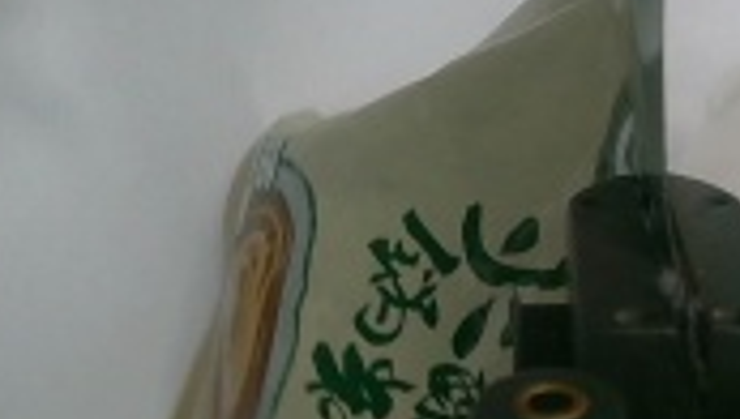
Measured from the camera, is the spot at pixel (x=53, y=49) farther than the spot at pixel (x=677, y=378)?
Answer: Yes
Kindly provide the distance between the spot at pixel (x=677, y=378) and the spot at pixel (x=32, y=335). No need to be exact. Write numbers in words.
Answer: Nineteen centimetres
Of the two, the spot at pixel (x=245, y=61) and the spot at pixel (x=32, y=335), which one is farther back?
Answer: The spot at pixel (x=245, y=61)
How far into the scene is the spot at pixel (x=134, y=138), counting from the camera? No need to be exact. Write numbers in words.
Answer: Twenty-six centimetres
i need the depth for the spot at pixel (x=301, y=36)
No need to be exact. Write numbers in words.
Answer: Twenty-eight centimetres
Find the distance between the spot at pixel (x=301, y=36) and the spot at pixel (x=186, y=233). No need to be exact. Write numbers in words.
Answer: Seven centimetres
